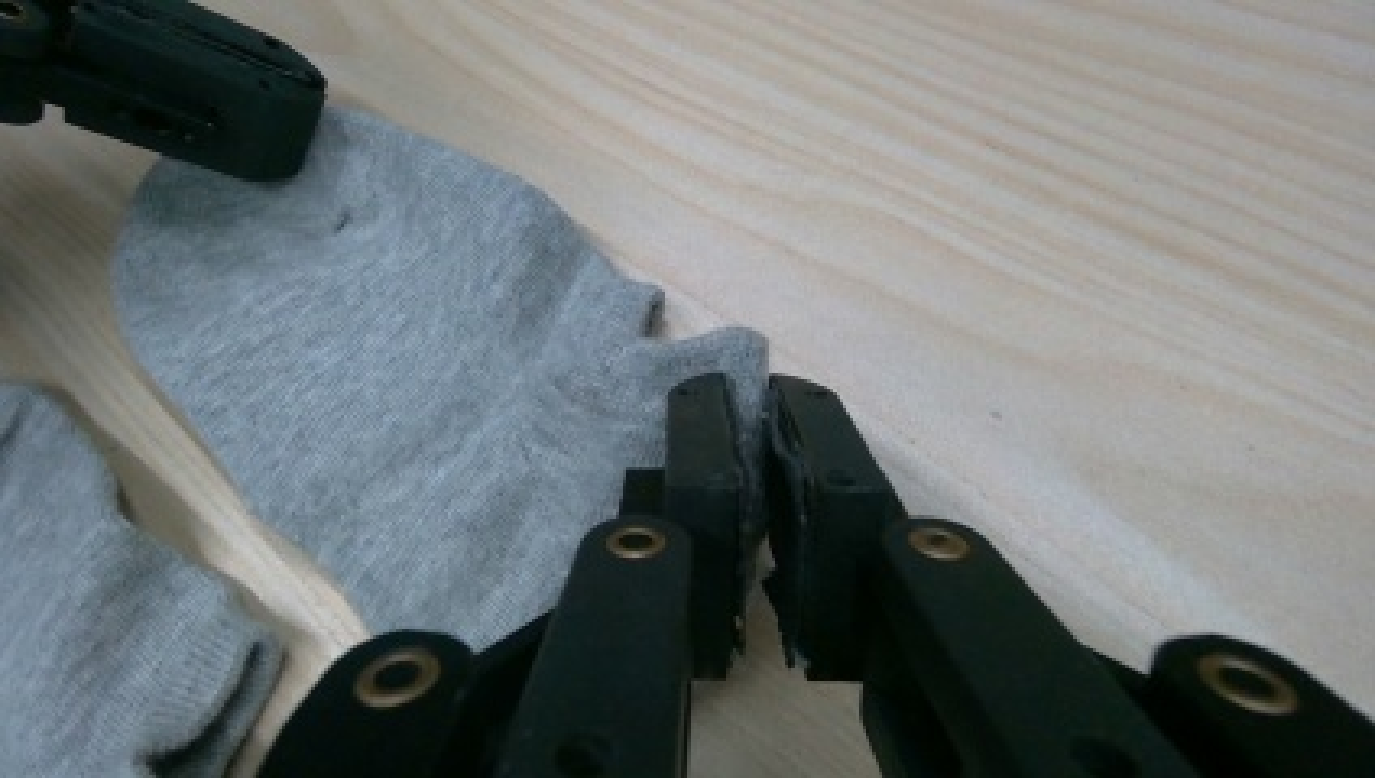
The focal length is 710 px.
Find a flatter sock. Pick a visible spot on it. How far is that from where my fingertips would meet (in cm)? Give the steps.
Where the fingertips would meet: at (742, 429), depth ≈ 11.2 cm
Flatter sock: at (384, 325), depth ≈ 13.6 cm
Ahead = object depth - fingertip depth = 13.6 - 11.2 = 2.4 cm
Right of the fingertips ≈ -6.7 cm
Down from the fingertips ≈ -1.9 cm
Total distance = sqrt(ahead^2 + right^2 + down^2) = sqrt(2.4^2 + (-6.7)^2 + (-1.9)^2) = 7.4 cm
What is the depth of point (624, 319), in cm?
12.5
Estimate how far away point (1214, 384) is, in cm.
12.5
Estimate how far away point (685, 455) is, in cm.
8.0
